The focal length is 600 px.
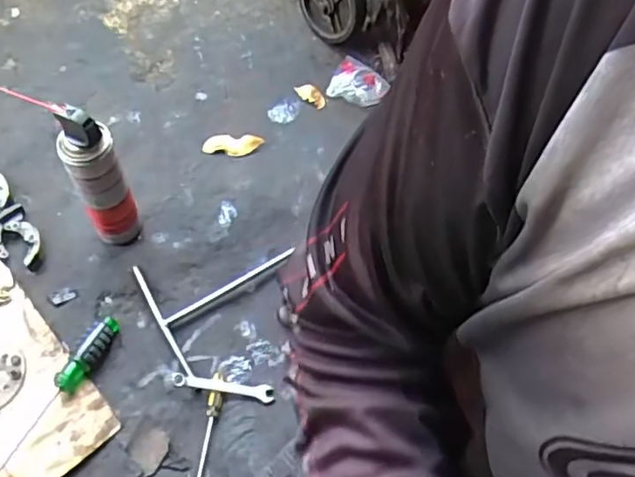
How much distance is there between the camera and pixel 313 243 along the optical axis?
1.098 feet

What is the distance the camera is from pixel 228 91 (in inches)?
39.86

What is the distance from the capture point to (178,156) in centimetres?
93.7

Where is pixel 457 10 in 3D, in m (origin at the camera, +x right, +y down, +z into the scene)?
(0.048, -0.079, 0.208)

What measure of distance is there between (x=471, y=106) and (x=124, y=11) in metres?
1.01

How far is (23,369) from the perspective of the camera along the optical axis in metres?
0.75

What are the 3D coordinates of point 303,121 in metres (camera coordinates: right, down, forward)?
(-0.025, -0.194, 0.991)

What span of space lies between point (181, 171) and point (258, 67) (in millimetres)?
255

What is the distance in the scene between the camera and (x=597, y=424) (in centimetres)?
22.2

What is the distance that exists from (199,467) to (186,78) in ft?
2.05

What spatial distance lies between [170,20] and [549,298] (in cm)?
100.8

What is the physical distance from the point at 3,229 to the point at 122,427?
1.102 ft

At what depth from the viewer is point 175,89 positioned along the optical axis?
99.4cm

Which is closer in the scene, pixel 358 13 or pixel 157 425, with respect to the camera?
pixel 157 425

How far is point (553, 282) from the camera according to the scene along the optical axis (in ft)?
0.67

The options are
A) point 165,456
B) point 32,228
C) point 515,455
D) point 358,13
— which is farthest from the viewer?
point 358,13

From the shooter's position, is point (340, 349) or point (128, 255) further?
point (128, 255)

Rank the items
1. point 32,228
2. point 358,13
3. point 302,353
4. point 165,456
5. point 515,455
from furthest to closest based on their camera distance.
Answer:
point 358,13 → point 32,228 → point 165,456 → point 302,353 → point 515,455

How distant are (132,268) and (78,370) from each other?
0.504 feet

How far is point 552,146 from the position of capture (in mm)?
192

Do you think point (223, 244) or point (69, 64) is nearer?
point (223, 244)

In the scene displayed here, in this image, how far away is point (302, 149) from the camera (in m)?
0.96

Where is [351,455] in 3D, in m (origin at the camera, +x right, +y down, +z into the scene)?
(0.017, 0.113, 0.320)
